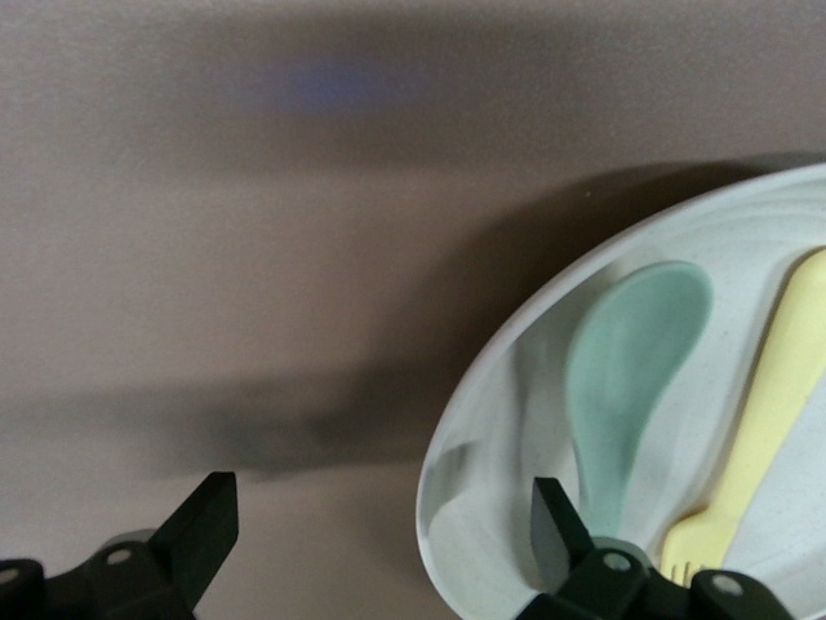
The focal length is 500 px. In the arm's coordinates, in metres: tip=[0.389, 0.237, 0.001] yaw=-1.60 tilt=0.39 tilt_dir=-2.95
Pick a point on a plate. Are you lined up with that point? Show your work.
Plate: pixel (500, 435)
Where the gripper would land: (384, 489)
Gap right in the picture ≈ 0.038 m
Gap up in the picture ≈ 0.021 m
Picture right, in the arm's axes = (cos(yaw), sin(yaw)) = (cos(-1.60), sin(-1.60)) = (-0.029, -1.000)
Picture up, in the arm's axes = (-sin(yaw), cos(yaw)) = (1.000, -0.029)
Move = gap right × picture right + gap up × picture up = 0.038 × (-0.029, -1.000) + 0.021 × (1.000, -0.029) = (0.020, -0.039) m
Goal = tip + move = (0.389, 0.237) + (0.020, -0.039) = (0.409, 0.198) m
Length of the move = √(0.020² + (-0.039)²) = 0.044 m
Lined up (within 0.02 m)? 0.044 ≥ 0.02, so no
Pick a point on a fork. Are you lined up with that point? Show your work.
Fork: pixel (790, 368)
Where the gripper would land: (384, 489)
Gap right in the picture ≈ 0.129 m
Gap up in the picture ≈ 0.042 m
Picture right, in the arm's axes = (cos(yaw), sin(yaw)) = (cos(-1.60), sin(-1.60)) = (-0.029, -1.000)
Picture up, in the arm's axes = (-sin(yaw), cos(yaw)) = (1.000, -0.029)
Move = gap right × picture right + gap up × picture up = 0.129 × (-0.029, -1.000) + 0.042 × (1.000, -0.029) = (0.038, -0.130) m
Goal = tip + move = (0.389, 0.237) + (0.038, -0.130) = (0.427, 0.107) m
Length of the move = √(0.038² + (-0.130)²) = 0.135 m
Lined up (within 0.02 m)? 0.135 ≥ 0.02, so no
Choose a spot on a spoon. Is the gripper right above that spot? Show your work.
Spoon: pixel (640, 330)
Where the gripper would land: (384, 489)
Gap right in the picture ≈ 0.074 m
Gap up in the picture ≈ 0.061 m
Picture right, in the arm's axes = (cos(yaw), sin(yaw)) = (cos(-1.60), sin(-1.60)) = (-0.029, -1.000)
Picture up, in the arm's axes = (-sin(yaw), cos(yaw)) = (1.000, -0.029)
Move = gap right × picture right + gap up × picture up = 0.074 × (-0.029, -1.000) + 0.061 × (1.000, -0.029) = (0.059, -0.076) m
Goal = tip + move = (0.389, 0.237) + (0.059, -0.076) = (0.448, 0.161) m
Length of the move = √(0.059² + (-0.076)²) = 0.096 m
Lined up (within 0.02 m)? 0.096 ≥ 0.02, so no
